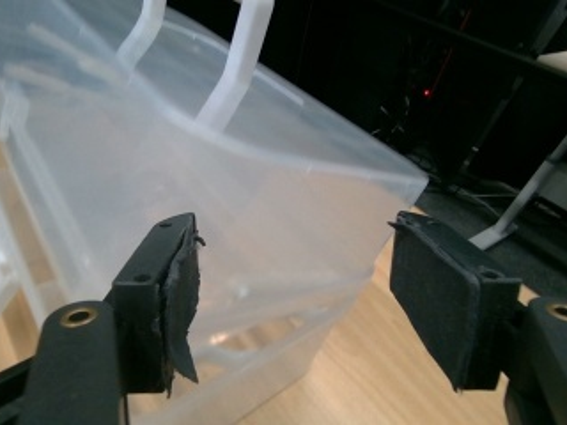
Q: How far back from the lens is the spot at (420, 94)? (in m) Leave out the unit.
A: 1.982
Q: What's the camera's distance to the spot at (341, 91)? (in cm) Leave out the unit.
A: 168.9
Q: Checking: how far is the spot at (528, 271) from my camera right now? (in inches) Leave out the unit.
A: 60.6
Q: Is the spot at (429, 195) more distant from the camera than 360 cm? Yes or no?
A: No.
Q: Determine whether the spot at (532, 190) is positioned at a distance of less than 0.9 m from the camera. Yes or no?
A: No.
